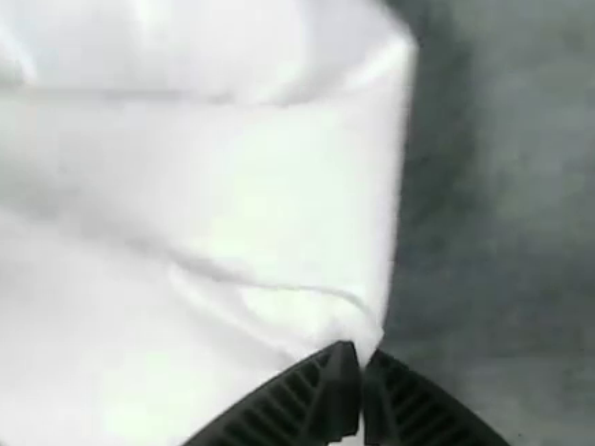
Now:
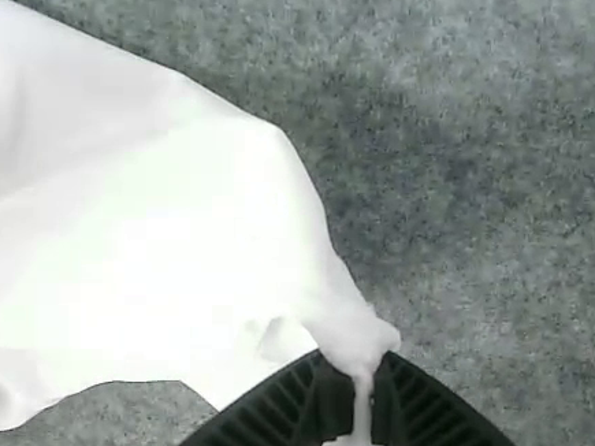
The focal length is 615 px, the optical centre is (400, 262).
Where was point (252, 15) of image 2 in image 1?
out of view
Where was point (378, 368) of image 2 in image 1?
moved
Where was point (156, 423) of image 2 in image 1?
out of view
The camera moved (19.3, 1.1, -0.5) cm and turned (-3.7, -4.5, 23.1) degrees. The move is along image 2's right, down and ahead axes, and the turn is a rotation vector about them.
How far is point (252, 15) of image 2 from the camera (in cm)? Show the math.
Match in image 1: out of view, so can't triangulate
Depth by eye ≈ 16.4 cm
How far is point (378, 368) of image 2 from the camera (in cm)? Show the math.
Match in image 1: it moved, so can't triangulate
Depth by eye ≈ 12.9 cm
